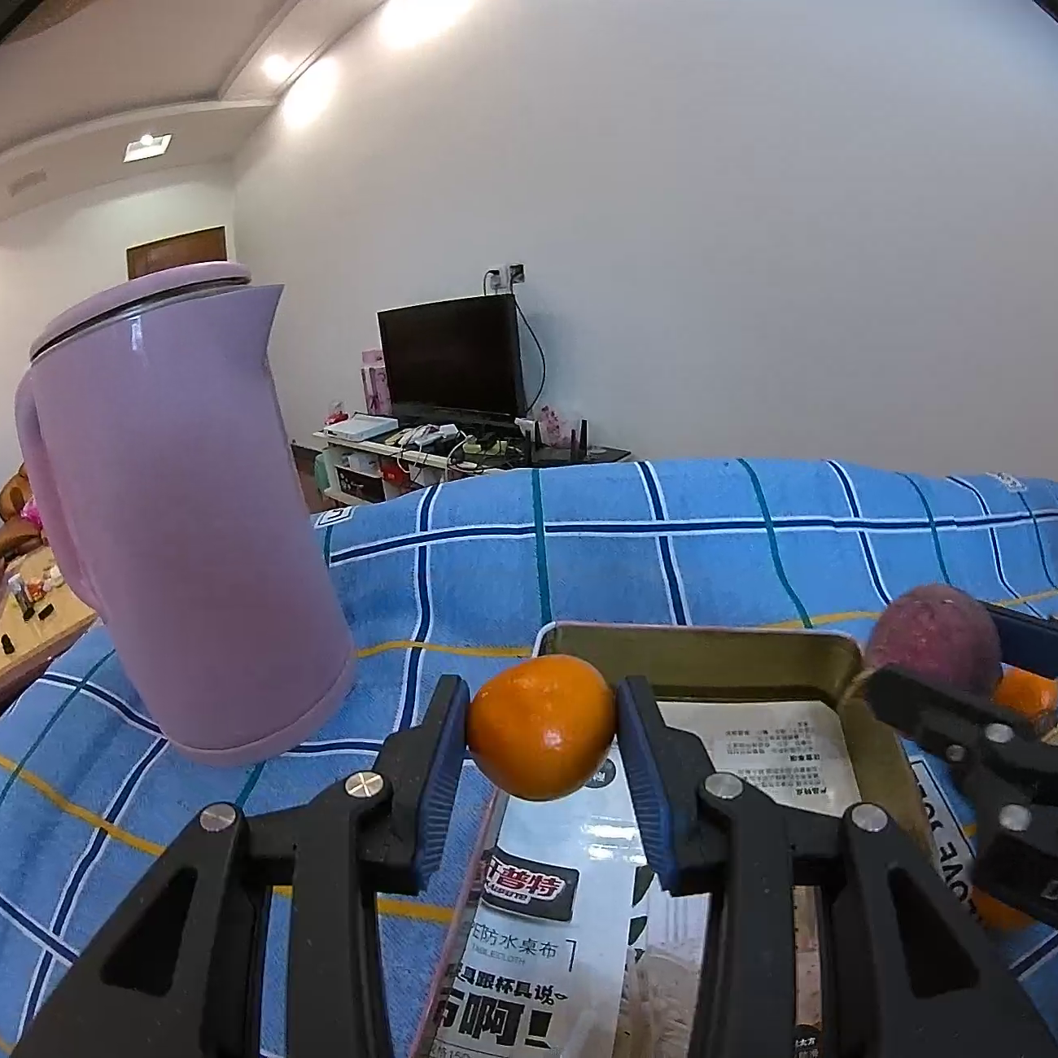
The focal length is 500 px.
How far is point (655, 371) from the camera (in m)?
1.44
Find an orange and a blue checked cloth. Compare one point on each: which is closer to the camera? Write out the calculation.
Orange: pixel (539, 725), depth ≈ 10.2 cm
Blue checked cloth: pixel (449, 578), depth ≈ 30.8 cm
Depths: 10.2 < 30.8
Answer: orange
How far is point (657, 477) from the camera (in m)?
0.34
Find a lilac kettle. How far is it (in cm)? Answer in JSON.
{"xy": [150, 431], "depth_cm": 14.4}
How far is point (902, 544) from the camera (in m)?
0.30
